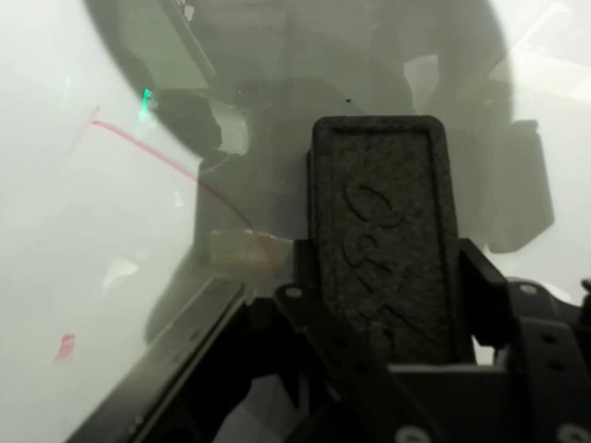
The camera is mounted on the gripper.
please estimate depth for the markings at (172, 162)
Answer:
Roughly 19.5 centimeters.
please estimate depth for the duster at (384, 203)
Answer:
Roughly 16.5 centimeters.
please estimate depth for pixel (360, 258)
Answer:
Roughly 15.7 centimeters.
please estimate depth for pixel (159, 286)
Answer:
Roughly 18.3 centimeters.
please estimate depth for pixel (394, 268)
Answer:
Roughly 15.6 centimeters.
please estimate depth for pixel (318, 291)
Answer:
Roughly 13.8 centimeters.
